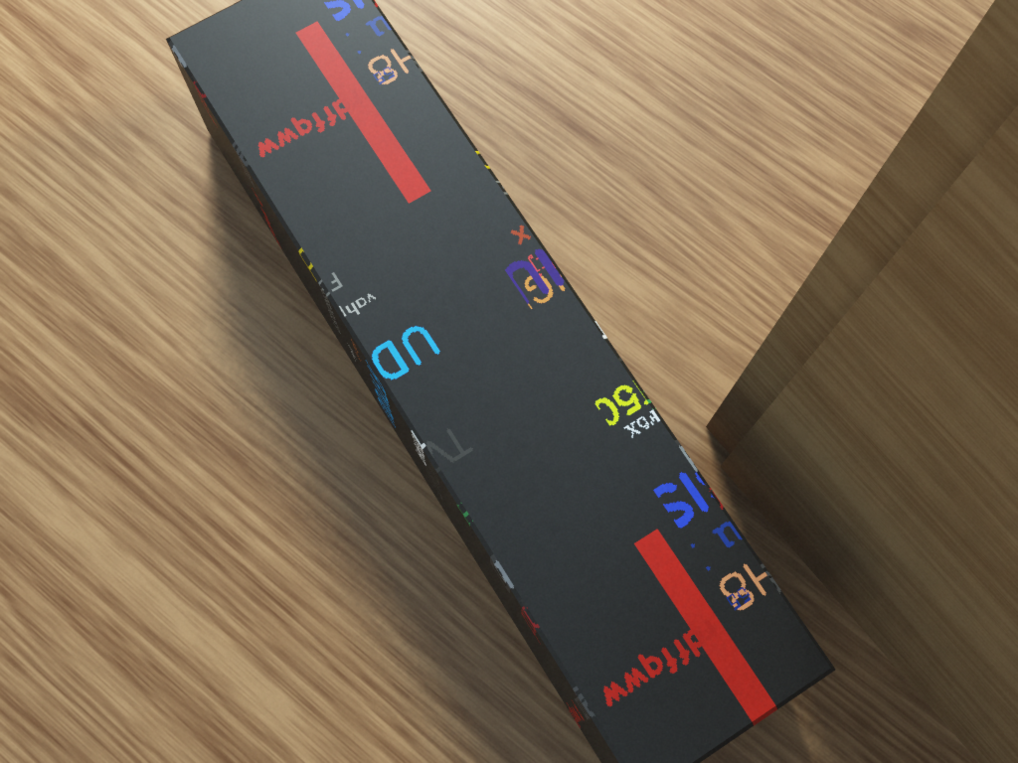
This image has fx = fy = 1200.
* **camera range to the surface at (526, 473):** 22.3 centimeters
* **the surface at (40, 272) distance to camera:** 27.7 centimeters
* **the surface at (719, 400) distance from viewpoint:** 27.0 centimeters
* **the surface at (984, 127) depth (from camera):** 12.7 centimeters
